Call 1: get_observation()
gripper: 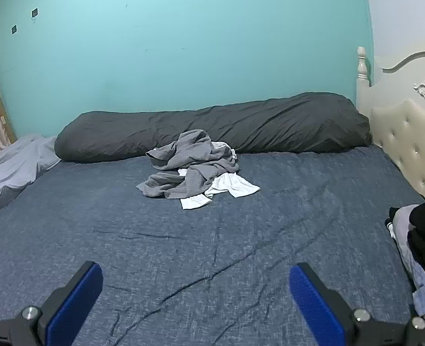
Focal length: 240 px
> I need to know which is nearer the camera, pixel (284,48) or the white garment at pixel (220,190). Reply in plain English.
In the depth comparison of pixel (284,48) and the white garment at pixel (220,190), the closer one is the white garment at pixel (220,190).
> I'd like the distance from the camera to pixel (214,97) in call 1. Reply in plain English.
Seen from the camera, pixel (214,97) in call 1 lies at a depth of 134.7 centimeters.
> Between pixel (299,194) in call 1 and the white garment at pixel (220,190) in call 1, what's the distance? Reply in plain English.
The direct distance between pixel (299,194) in call 1 and the white garment at pixel (220,190) in call 1 works out to 30.0 centimeters.
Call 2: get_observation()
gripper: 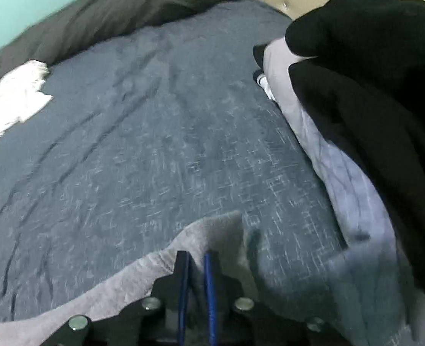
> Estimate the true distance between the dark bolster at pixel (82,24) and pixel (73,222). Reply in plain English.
The distance separating the dark bolster at pixel (82,24) and pixel (73,222) is roughly 75.3 centimeters.
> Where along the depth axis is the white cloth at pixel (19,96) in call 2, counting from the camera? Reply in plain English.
The image puts the white cloth at pixel (19,96) in call 2 at a depth of 53.6 centimeters.
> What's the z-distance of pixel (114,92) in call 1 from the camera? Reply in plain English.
Measured from the camera, pixel (114,92) in call 1 is 138.2 centimeters away.
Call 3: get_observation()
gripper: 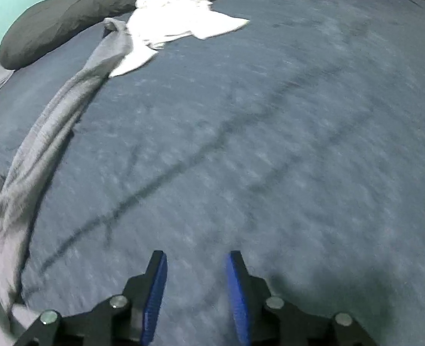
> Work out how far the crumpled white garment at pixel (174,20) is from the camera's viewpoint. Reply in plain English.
The distance between the lens and the crumpled white garment at pixel (174,20) is 47.2 centimeters.
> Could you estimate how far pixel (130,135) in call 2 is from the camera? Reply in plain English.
From the lens, pixel (130,135) in call 2 is about 33.4 centimeters away.
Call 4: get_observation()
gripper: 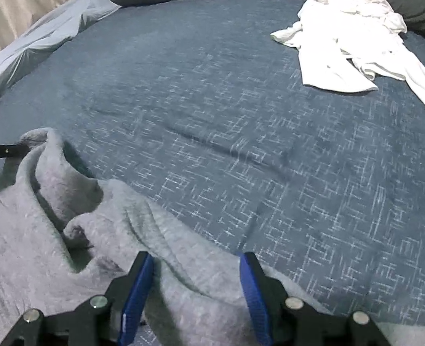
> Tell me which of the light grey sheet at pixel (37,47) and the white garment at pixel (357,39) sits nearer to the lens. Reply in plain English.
Between the light grey sheet at pixel (37,47) and the white garment at pixel (357,39), the one closer to the camera is the white garment.
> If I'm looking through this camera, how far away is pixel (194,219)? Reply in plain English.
The distance from the camera to pixel (194,219) is 19.1 centimeters.
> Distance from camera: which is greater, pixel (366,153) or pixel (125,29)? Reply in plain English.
Between pixel (366,153) and pixel (125,29), the more distant from the lens is pixel (125,29).
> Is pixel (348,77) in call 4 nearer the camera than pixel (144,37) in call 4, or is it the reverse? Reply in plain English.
Depth-wise, of pixel (348,77) in call 4 and pixel (144,37) in call 4, the nearer is pixel (348,77) in call 4.
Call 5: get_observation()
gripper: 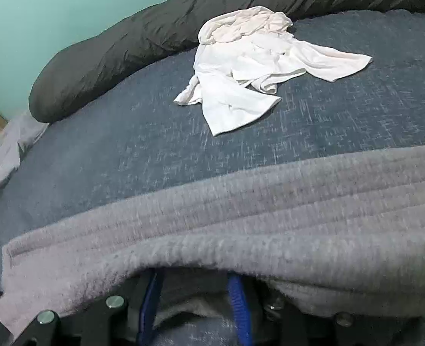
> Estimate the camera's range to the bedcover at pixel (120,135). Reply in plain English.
The depth of the bedcover at pixel (120,135) is 43.9 centimeters.
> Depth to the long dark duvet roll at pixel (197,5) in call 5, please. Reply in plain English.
The distance between the lens and the long dark duvet roll at pixel (197,5) in call 5 is 57.0 centimeters.
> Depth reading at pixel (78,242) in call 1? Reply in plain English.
Along the camera's viewing axis, pixel (78,242) in call 1 is 65.5 centimeters out.
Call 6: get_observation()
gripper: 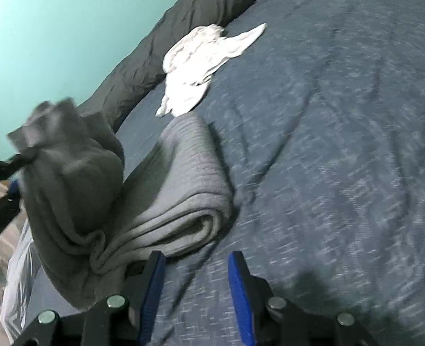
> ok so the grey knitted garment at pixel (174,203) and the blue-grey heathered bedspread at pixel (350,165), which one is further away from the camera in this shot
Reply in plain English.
For the grey knitted garment at pixel (174,203) versus the blue-grey heathered bedspread at pixel (350,165), the deeper object is the grey knitted garment.
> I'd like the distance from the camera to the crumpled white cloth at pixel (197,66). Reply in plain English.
Seen from the camera, the crumpled white cloth at pixel (197,66) lies at a depth of 59.1 centimeters.
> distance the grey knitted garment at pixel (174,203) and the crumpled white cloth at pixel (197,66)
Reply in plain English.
The distance of the grey knitted garment at pixel (174,203) from the crumpled white cloth at pixel (197,66) is about 48.5 centimeters.
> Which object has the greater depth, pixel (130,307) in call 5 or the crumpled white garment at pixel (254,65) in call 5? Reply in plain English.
When pixel (130,307) in call 5 and the crumpled white garment at pixel (254,65) in call 5 are compared by camera distance, the farther is the crumpled white garment at pixel (254,65) in call 5.
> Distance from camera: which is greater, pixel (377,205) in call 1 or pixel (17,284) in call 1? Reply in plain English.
As for pixel (377,205) in call 1 and pixel (17,284) in call 1, the farther away is pixel (377,205) in call 1.
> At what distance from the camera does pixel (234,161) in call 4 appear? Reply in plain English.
The z-distance from the camera to pixel (234,161) in call 4 is 21.9 centimeters.
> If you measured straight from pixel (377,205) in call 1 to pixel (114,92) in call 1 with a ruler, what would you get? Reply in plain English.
Taking depth into account, pixel (377,205) in call 1 and pixel (114,92) in call 1 are 155.6 centimeters apart.
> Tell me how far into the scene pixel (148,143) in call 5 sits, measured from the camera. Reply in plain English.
Measured from the camera, pixel (148,143) in call 5 is 36.7 centimeters away.
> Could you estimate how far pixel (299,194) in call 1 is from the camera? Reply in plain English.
Along the camera's viewing axis, pixel (299,194) in call 1 is 82.0 centimeters out.
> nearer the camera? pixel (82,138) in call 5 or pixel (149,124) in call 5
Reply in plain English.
Between pixel (82,138) in call 5 and pixel (149,124) in call 5, the lens is nearest to pixel (149,124) in call 5.
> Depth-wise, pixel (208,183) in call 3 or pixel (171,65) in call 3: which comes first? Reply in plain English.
Of pixel (208,183) in call 3 and pixel (171,65) in call 3, the camera is closer to pixel (208,183) in call 3.
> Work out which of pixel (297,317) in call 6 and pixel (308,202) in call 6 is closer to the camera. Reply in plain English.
Out of pixel (297,317) in call 6 and pixel (308,202) in call 6, closest to the camera is pixel (297,317) in call 6.
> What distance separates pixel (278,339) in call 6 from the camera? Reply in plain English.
The camera is separated from pixel (278,339) in call 6 by 5.7 centimeters.
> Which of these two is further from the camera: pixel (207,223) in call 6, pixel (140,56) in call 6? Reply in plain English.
In terms of distance to the camera, between pixel (207,223) in call 6 and pixel (140,56) in call 6 the larger belongs to pixel (140,56) in call 6.
